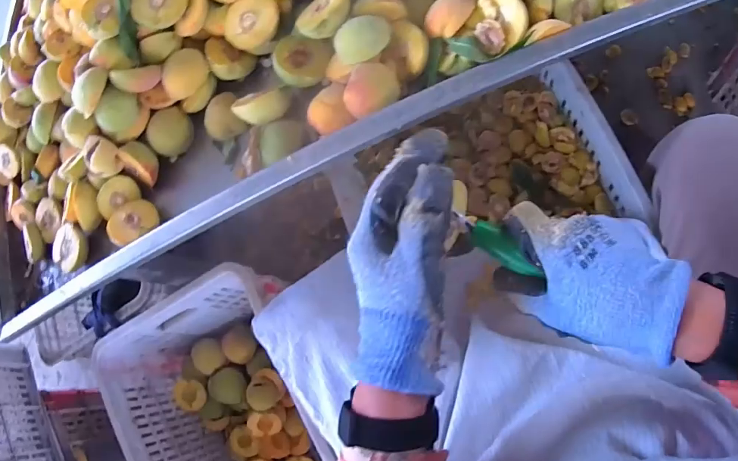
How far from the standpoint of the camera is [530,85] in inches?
25.16

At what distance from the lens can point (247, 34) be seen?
46.8 centimetres

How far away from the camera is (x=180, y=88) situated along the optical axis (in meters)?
0.486

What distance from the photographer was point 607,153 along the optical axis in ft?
1.774

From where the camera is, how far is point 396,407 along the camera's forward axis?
0.260m

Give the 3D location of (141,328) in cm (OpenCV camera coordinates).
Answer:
(-36.7, 15.8, 67.2)

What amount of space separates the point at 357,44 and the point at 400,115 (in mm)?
86

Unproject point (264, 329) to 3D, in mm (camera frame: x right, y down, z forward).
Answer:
(-111, 104, 475)

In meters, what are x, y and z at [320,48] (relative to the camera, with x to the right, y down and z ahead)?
(-0.055, -0.198, 0.479)

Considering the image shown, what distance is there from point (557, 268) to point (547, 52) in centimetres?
23.5

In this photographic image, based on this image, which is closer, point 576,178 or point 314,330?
point 314,330

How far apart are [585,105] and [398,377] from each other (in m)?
0.460

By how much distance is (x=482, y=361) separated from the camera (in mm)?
417

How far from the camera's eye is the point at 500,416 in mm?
370

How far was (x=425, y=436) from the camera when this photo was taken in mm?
278

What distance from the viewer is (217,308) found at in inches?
27.96

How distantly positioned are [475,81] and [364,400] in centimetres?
28.2

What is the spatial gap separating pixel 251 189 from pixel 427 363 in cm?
25.3

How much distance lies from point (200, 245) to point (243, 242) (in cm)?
9.0
